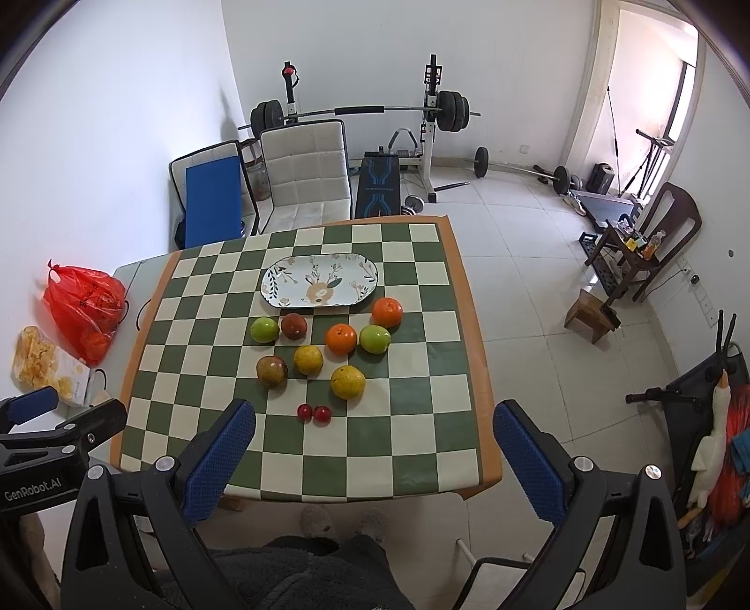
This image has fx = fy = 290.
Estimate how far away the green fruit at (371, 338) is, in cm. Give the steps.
True size ≈ 6.1 cm
Opposite edges: (359, 336), (390, 342)
Size in pixels = sqrt((390 - 359)^2 + (342 - 336)^2) = 32 px
Distance from the camera = focal length * true size / size in pixels = 290 * 6.1 / 32 = 55.3 cm
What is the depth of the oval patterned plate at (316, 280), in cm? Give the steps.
True size ≈ 28.0 cm
Opposite edges: (261, 283), (377, 278)
Size in pixels = sqrt((377 - 261)^2 + (283 - 278)^2) = 116 px
Distance from the camera = focal length * true size / size in pixels = 290 * 28.0 / 116 = 70.0 cm
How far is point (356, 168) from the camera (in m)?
2.24
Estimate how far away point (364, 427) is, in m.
0.50
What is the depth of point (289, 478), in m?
0.45
